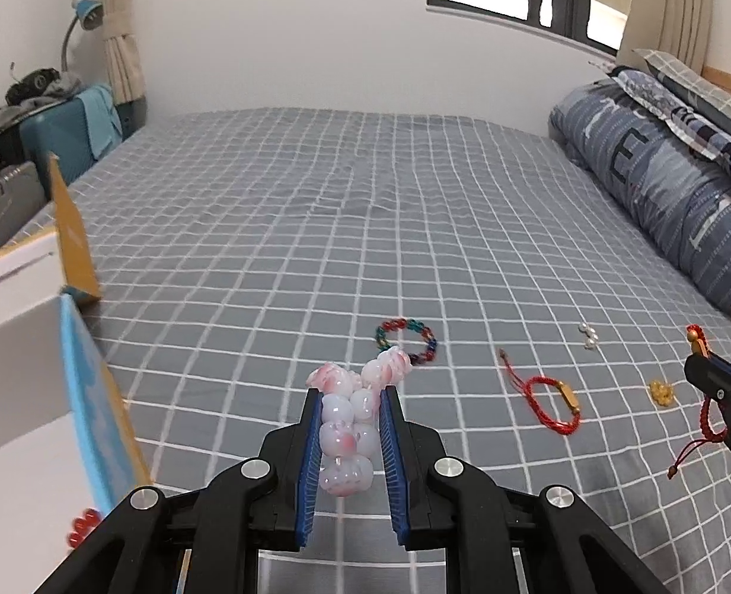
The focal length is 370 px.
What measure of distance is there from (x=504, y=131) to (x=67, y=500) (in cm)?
128.7

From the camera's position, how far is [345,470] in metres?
0.106

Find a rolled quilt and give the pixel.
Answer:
(696,203)

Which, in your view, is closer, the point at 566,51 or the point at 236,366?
the point at 236,366

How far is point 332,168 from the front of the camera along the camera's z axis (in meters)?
0.802

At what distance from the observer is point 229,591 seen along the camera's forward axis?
1.54 inches

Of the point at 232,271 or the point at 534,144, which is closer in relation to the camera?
the point at 232,271

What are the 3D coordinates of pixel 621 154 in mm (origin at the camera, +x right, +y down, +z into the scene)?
(655, -371, 712)

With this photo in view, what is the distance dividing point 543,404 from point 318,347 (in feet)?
0.745

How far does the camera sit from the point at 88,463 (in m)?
0.121

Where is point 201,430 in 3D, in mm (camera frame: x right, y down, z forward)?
(-134, 109, 263)

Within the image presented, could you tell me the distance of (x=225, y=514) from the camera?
5.7 cm

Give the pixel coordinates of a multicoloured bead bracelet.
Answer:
(405, 340)

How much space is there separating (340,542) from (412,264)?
367mm

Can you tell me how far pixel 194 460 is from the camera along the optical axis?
24.2 cm

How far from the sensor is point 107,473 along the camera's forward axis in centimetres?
12.9

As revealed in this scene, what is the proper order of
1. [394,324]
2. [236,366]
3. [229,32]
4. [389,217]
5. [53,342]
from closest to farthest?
[53,342] → [236,366] → [394,324] → [389,217] → [229,32]

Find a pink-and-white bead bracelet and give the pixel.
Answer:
(346, 434)

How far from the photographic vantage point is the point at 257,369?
0.323 meters

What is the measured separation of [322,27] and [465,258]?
897 mm
